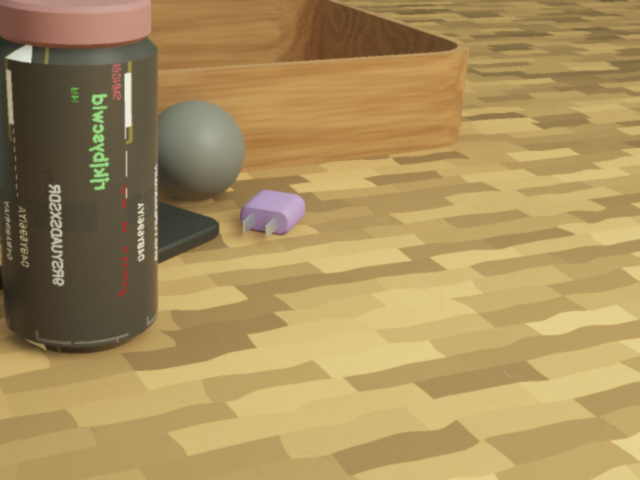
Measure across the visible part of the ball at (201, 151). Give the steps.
Real size ≈ 5.4 cm
Edges: (201, 101), (201, 199)
Size in pixels = 199 − 101 = 98 px
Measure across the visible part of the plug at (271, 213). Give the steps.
Real size ≈ 3.2 cm
Edges: (241, 209), (301, 218)
Size in pixels = √((301 − 241)² + (218 − 209)²) = 61 px
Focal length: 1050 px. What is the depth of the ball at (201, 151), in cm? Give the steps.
Depth = focal length × real size / size in pixels = 1050 × 5.4 / 98 = 57.9 cm
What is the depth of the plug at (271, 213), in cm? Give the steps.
Depth = focal length × real size / size in pixels = 1050 × 3.2 / 61 = 55.1 cm
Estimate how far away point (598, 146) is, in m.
0.754
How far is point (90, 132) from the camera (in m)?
0.388
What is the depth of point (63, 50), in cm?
37.9
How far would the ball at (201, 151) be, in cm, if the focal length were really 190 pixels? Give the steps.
Depth = focal length × real size / size in pixels = 190 × 5.4 / 98 = 10.5 cm
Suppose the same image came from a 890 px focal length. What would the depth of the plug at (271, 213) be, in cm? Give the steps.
Depth = focal length × real size / size in pixels = 890 × 3.2 / 61 = 46.7 cm
